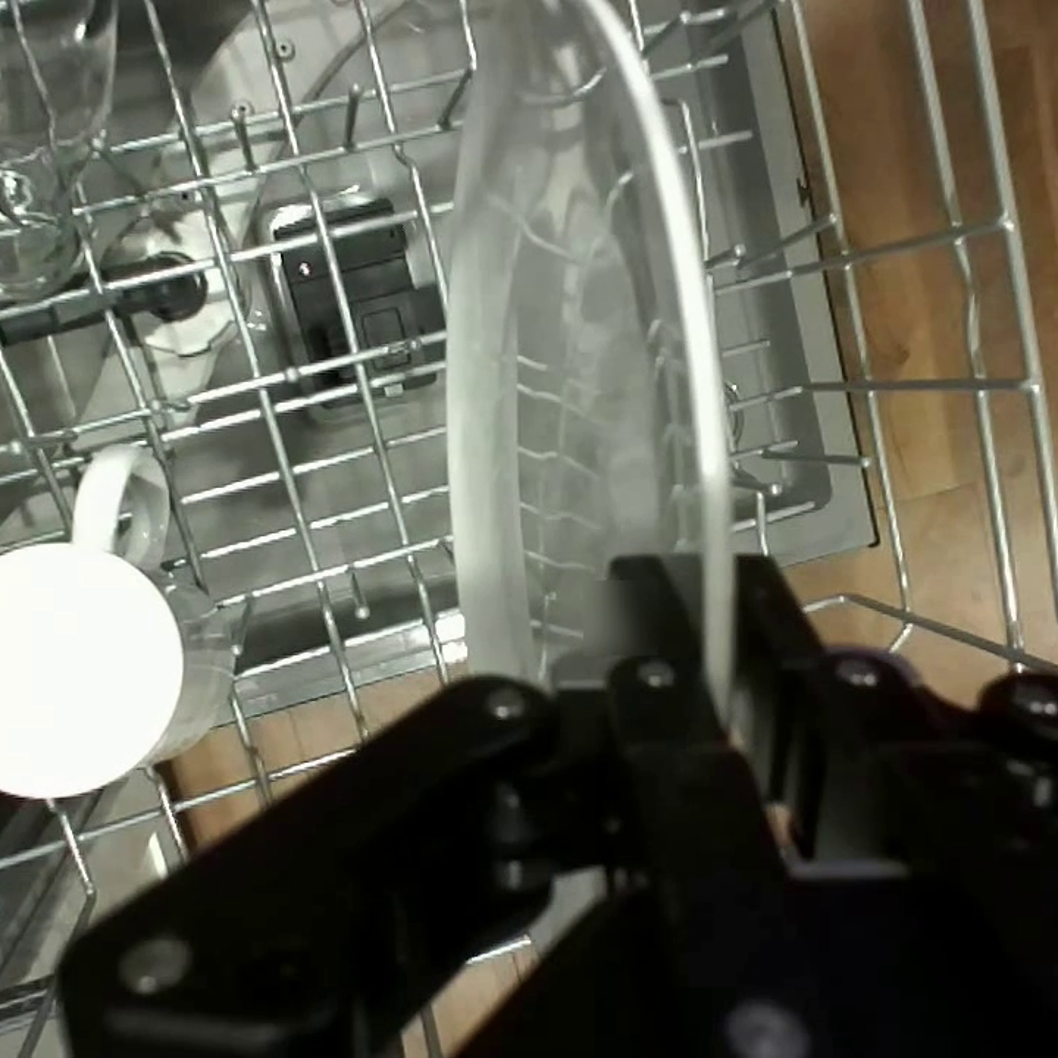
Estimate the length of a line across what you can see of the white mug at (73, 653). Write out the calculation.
True span ≈ 8.0 cm
Endpoints: (25, 547), (126, 770)
Span in pixels = √((126 - 25)² + (770 - 547)²) = 245 px
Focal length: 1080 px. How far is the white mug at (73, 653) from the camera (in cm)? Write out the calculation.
Depth = focal length · true span / span in pixels = 1080 · 8.0 / 245 = 35.3 cm
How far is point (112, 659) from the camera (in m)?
0.353
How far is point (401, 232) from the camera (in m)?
0.448
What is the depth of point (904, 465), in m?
1.165
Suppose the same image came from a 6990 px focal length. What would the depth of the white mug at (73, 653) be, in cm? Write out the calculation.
Depth = focal length · true span / span in pixels = 6990 · 8.0 / 245 = 228.2 cm
